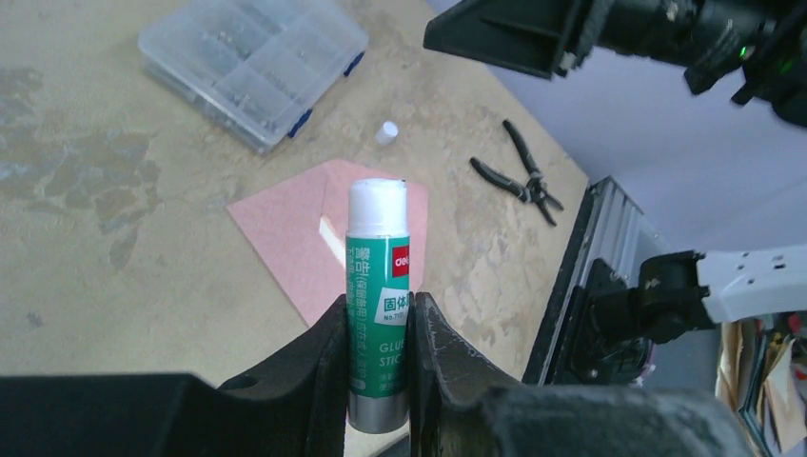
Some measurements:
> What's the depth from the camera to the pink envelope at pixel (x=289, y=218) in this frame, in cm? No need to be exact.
38 cm
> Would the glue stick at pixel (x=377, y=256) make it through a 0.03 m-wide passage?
yep
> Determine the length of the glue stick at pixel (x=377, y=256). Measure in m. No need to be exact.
0.07 m
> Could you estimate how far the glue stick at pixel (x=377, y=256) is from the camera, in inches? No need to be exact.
5 in
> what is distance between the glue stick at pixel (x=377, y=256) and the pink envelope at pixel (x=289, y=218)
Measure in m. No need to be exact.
0.28 m
